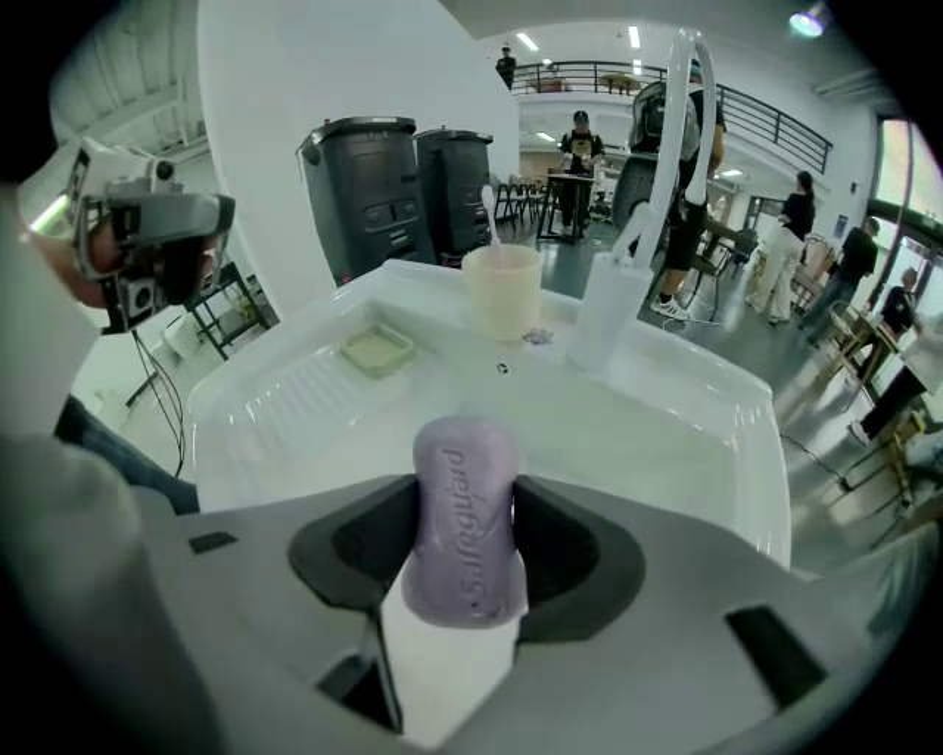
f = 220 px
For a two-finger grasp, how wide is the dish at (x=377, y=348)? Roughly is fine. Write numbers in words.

Three inches

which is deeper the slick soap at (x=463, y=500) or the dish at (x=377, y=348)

The dish

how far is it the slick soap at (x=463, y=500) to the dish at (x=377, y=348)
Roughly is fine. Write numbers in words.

Twelve inches

